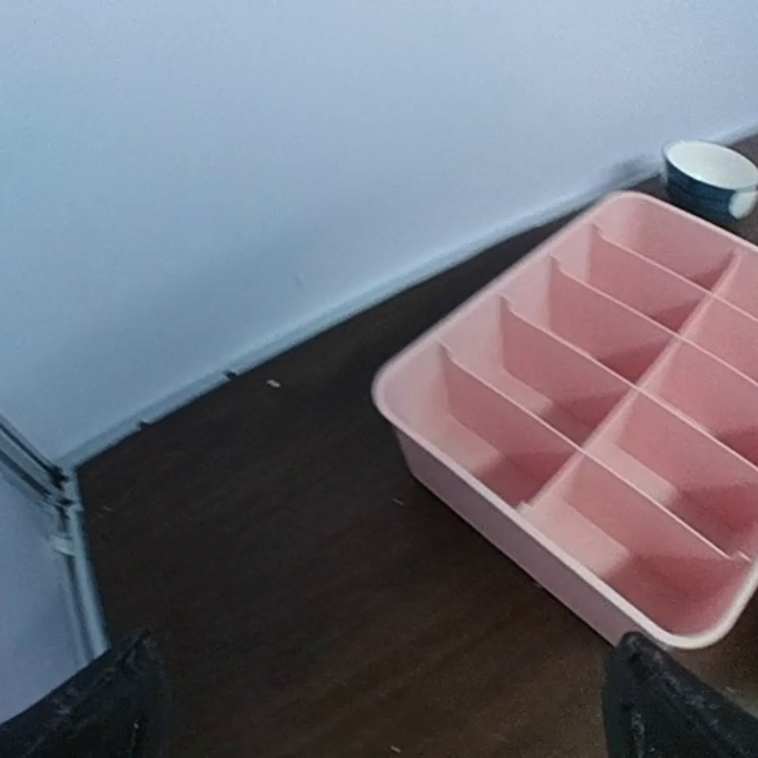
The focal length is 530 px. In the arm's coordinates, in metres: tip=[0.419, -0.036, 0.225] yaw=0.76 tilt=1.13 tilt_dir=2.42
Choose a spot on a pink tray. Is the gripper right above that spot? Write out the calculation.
Pink tray: pixel (624, 409)
Spot straight below the gripper: (456, 733)
Offset right in the picture ~ 0.118 m
Offset up in the picture ~ 0.168 m
Picture right, in the arm's axes = (cos(yaw), sin(yaw)) = (cos(0.76), sin(0.76)) = (0.725, 0.689)
Picture up, in the arm's axes = (-sin(yaw), cos(yaw)) = (-0.689, 0.725)
Move = offset right * picture right + offset up * picture up = 0.118 * (0.725, 0.689) + 0.168 * (-0.689, 0.725) = (-0.030, 0.203) m
New position = tip + move = (0.419, -0.036) + (-0.030, 0.203) = (0.389, 0.167) m
Distance to move = sqrt((-0.030)**2 + 0.203**2) = 0.205 m
Lined up (within 0.02 m)? 0.205 >= 0.02, so no
